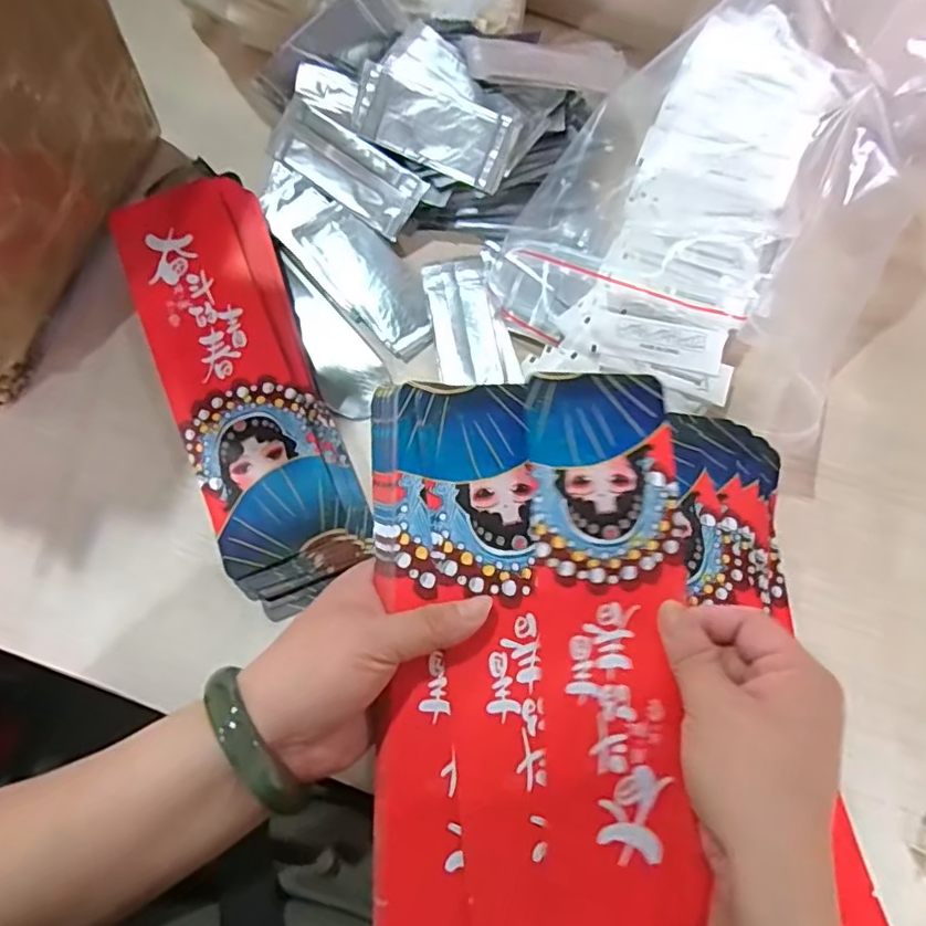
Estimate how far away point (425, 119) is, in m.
0.455
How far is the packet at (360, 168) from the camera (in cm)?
46.6
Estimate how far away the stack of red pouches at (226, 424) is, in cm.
42.6
